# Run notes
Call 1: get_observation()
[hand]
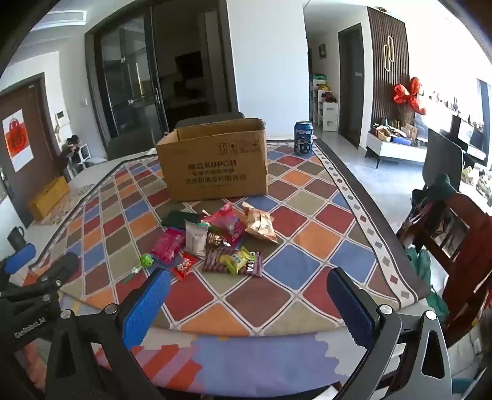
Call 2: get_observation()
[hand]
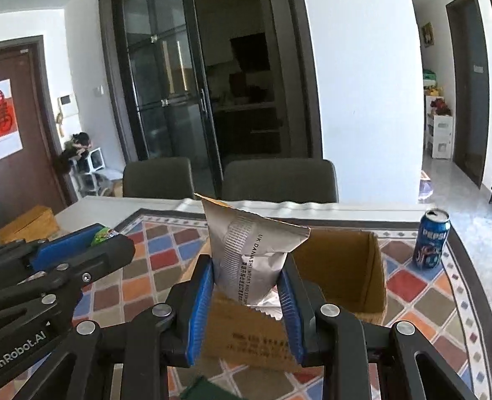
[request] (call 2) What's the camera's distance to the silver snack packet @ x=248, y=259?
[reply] 103 millimeters
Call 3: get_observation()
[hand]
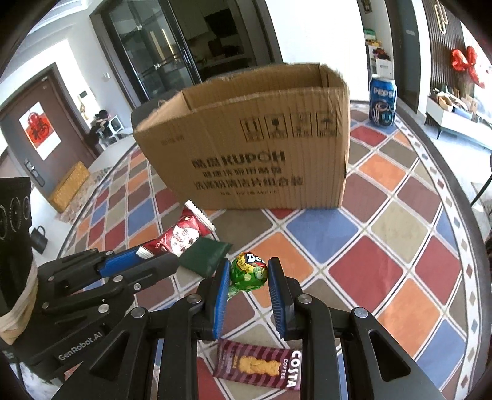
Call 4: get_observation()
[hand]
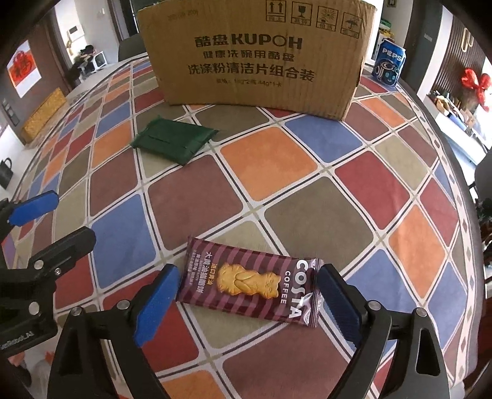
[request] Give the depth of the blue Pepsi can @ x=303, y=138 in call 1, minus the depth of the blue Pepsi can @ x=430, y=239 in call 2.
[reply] 178 millimeters
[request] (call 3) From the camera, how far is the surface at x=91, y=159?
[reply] 1707 millimeters
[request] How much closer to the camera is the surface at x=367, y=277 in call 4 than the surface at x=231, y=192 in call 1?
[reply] 308 millimeters
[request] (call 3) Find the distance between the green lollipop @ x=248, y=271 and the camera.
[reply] 104 millimeters
